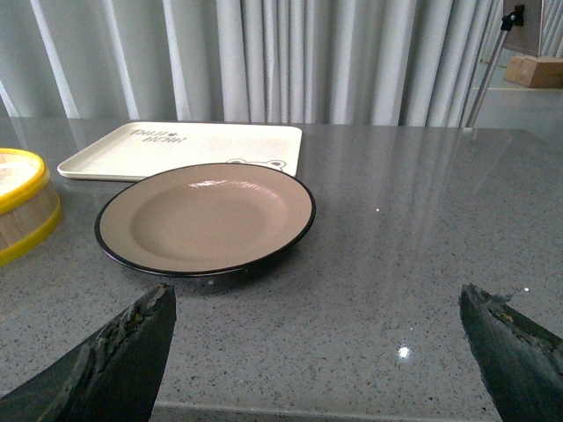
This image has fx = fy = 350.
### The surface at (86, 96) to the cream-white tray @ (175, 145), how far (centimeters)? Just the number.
33.4

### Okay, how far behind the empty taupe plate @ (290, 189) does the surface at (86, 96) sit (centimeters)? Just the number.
40.6

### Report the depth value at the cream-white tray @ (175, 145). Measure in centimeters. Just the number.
67.1

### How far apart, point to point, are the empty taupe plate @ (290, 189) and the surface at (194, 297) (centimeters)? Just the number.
16.8

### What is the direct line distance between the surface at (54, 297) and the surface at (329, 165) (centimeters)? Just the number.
43.0

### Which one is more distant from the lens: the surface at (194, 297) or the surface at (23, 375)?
surface at (194, 297)

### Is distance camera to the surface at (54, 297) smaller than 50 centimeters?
Yes.

